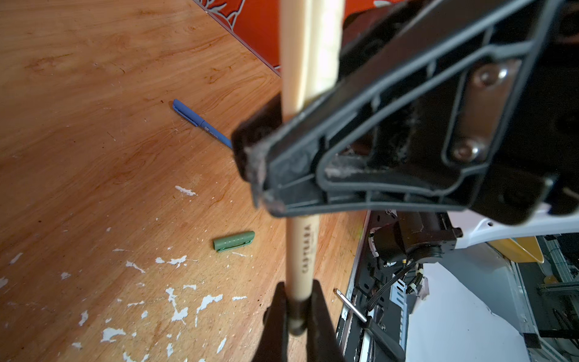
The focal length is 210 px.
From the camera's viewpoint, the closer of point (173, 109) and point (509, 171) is point (509, 171).
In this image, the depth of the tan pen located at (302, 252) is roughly 0.066 meters.
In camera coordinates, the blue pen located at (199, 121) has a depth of 0.356 meters.
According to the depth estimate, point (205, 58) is 0.447 meters from the camera.
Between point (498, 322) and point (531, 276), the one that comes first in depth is point (498, 322).
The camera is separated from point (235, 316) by 0.263 meters.
